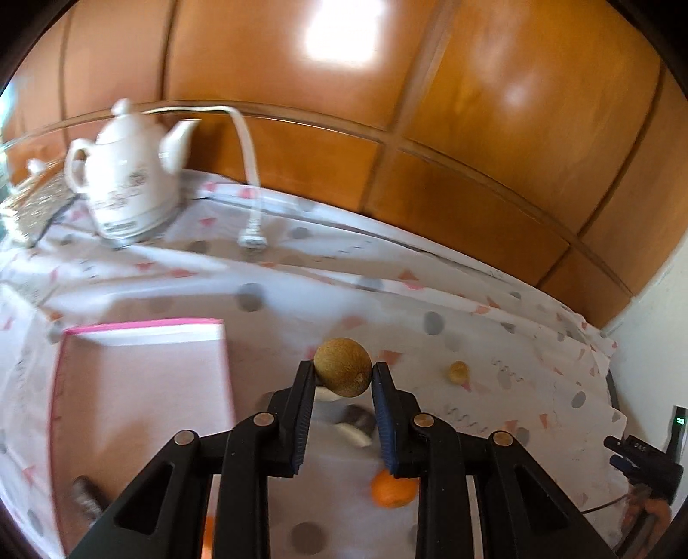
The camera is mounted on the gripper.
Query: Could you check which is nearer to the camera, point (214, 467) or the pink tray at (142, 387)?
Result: point (214, 467)
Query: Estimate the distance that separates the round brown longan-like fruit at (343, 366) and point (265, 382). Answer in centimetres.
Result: about 12.7 cm
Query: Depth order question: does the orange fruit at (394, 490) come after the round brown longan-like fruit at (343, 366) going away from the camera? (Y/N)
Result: Y
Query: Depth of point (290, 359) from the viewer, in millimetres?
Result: about 244 mm
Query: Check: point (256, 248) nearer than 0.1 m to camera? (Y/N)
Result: N
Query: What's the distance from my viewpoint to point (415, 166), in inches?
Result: about 12.8 in
